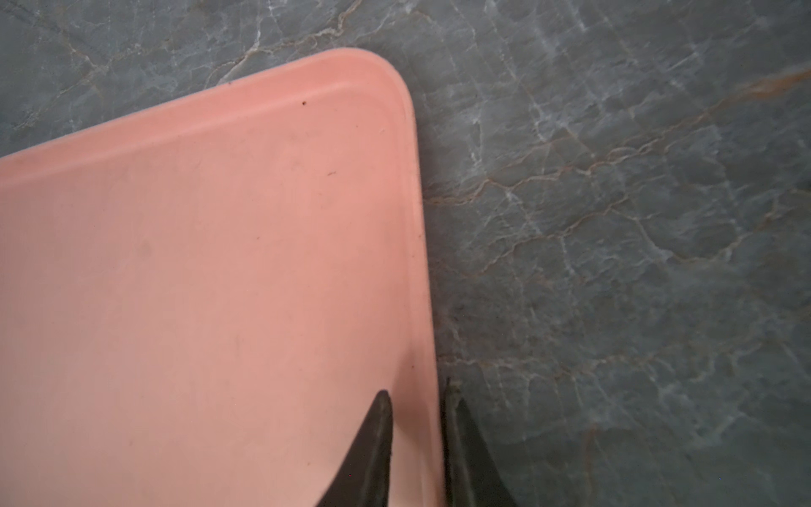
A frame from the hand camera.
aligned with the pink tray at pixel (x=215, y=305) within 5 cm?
no

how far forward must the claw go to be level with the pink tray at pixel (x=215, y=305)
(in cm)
around 3.8 cm

